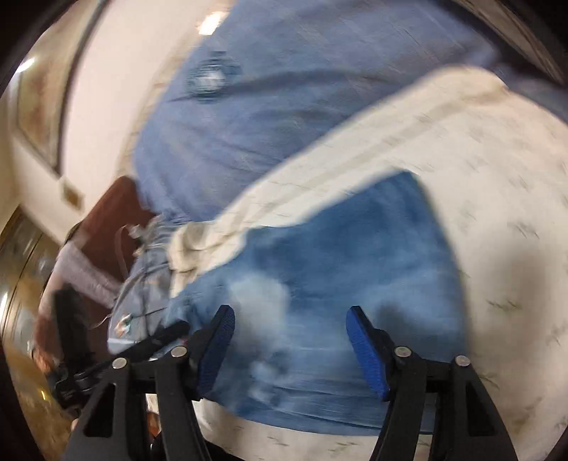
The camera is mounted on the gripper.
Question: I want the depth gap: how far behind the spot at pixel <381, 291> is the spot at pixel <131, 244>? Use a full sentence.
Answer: In this image, the spot at pixel <131, 244> is behind the spot at pixel <381, 291> by roughly 54.3 centimeters.

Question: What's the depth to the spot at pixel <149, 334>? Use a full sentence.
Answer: Seen from the camera, the spot at pixel <149, 334> lies at a depth of 43.6 centimeters.

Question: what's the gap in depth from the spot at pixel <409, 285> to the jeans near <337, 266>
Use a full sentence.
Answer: The extra depth of the jeans near <337, 266> over the spot at pixel <409, 285> is 5.9 centimeters.

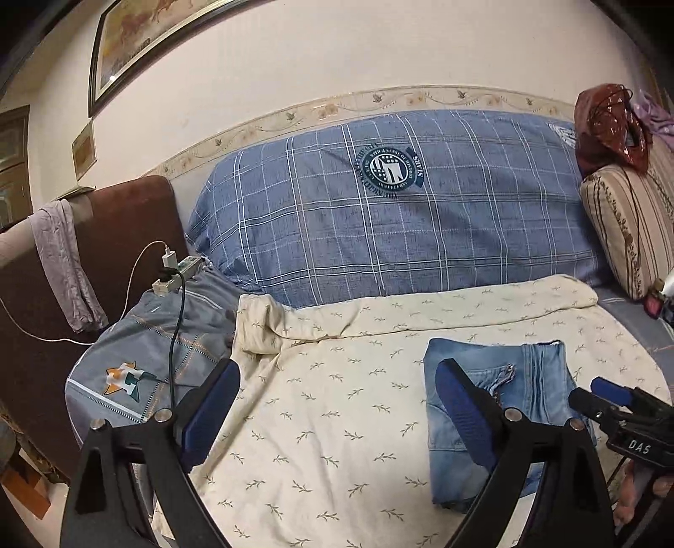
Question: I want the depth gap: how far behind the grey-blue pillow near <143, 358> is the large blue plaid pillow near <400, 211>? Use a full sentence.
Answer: In this image, the large blue plaid pillow near <400, 211> is behind the grey-blue pillow near <143, 358> by roughly 18.9 centimeters.

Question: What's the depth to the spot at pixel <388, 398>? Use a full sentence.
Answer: Seen from the camera, the spot at pixel <388, 398> lies at a depth of 34.7 centimeters.

